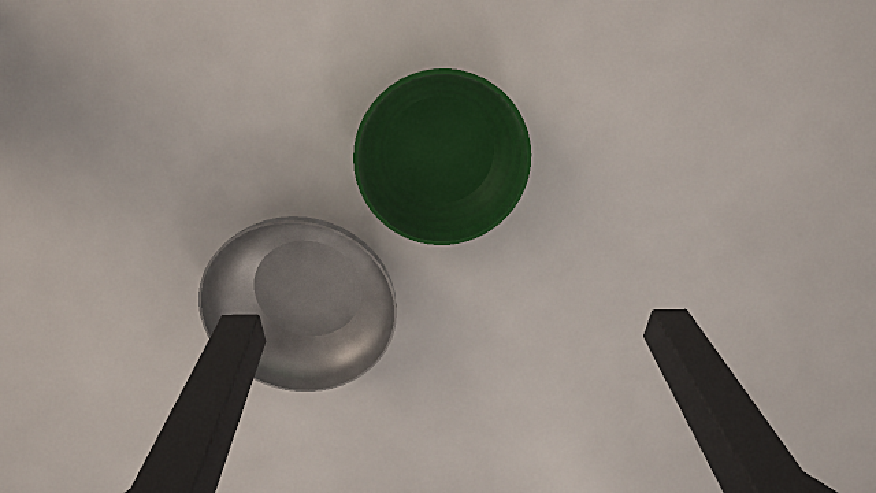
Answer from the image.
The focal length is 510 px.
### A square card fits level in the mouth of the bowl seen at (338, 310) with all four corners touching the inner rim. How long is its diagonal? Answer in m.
~0.102 m

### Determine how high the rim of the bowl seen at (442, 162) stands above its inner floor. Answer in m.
~0.025 m

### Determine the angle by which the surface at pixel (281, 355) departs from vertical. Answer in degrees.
~49°

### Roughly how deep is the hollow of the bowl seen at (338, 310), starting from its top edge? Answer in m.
~0.026 m

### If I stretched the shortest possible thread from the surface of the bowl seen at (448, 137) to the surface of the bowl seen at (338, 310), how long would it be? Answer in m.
~0.016 m

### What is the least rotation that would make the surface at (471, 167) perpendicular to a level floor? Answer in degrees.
~90°

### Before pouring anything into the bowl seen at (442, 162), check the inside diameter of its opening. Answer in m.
~0.082 m

